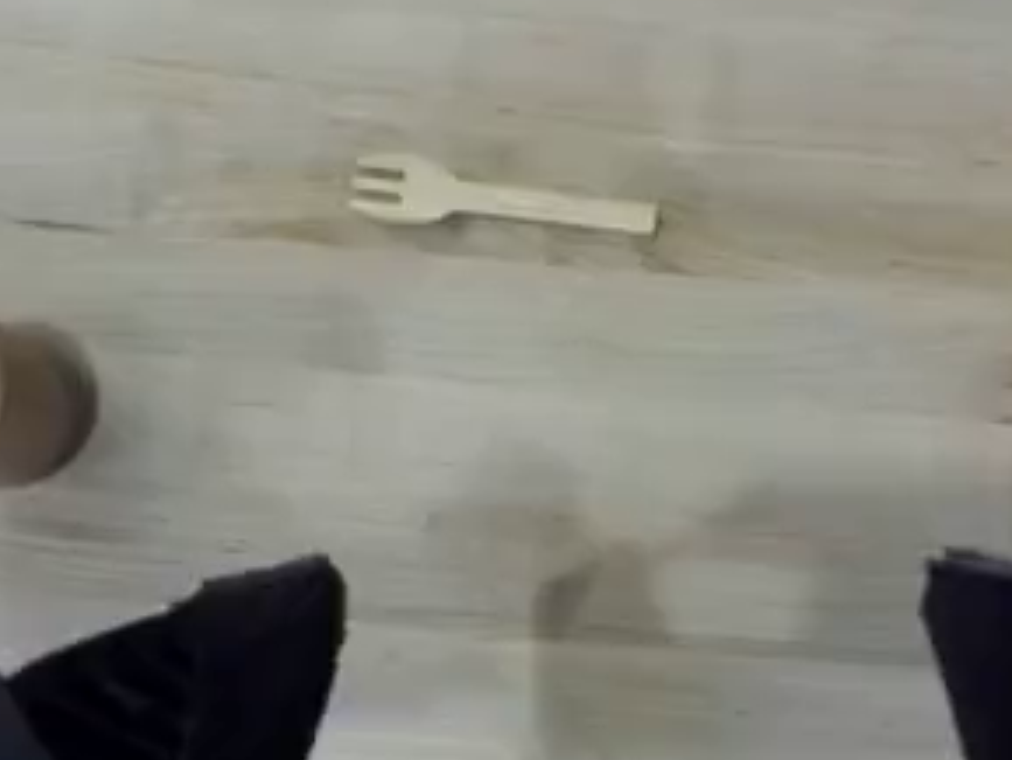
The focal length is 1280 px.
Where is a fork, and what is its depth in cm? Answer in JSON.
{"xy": [411, 190], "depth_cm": 47.0}
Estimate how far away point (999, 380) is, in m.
0.475
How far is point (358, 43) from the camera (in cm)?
48.0
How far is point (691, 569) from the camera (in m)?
0.470
